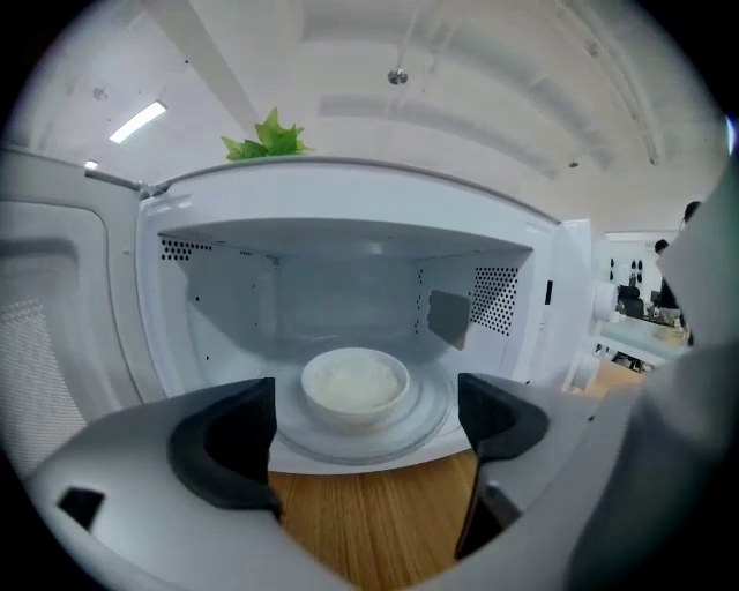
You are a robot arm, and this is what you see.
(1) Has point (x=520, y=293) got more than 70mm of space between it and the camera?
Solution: Yes
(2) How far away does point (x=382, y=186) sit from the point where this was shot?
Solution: 8.1cm
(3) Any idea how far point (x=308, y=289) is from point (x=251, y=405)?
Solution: 27.8cm
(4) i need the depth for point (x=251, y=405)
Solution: 6.7cm
